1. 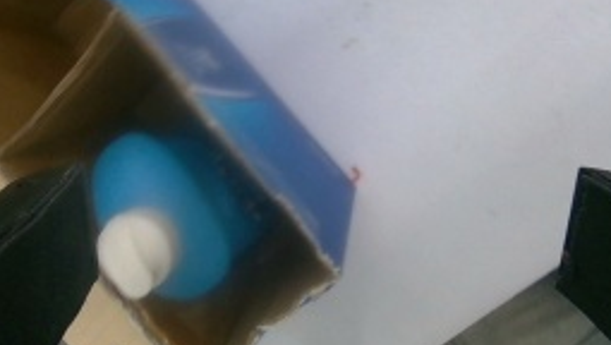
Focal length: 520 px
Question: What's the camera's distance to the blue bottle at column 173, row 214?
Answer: 8.7 in.

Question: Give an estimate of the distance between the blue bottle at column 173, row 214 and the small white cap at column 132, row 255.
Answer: 1.1 in.

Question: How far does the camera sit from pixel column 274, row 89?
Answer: 15.1 in.

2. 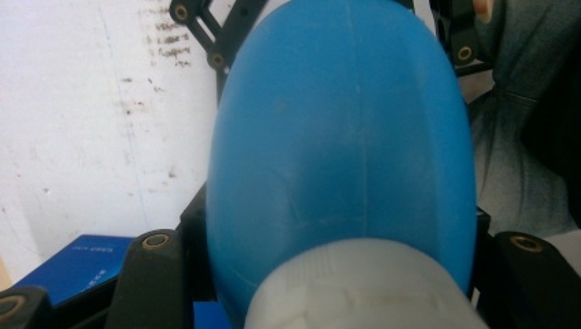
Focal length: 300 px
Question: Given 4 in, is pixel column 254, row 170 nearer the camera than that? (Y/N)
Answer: Y.

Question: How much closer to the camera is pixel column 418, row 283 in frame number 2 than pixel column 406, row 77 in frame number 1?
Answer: 12.7 in.

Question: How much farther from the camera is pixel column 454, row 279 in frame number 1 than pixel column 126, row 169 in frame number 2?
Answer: 3.1 in.

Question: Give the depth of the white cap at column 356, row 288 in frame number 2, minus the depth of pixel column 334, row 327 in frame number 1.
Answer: -14.7 in.

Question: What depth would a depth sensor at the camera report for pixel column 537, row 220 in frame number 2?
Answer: 16.7 in.

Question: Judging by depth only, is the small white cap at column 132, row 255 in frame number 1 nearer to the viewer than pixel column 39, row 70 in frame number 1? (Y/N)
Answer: Y.

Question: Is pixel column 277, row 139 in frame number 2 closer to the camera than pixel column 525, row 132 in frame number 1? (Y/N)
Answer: Y.

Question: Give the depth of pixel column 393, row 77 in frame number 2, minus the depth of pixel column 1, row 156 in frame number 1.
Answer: -6.7 in.

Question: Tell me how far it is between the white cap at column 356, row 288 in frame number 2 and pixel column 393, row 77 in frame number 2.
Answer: 1.7 in.

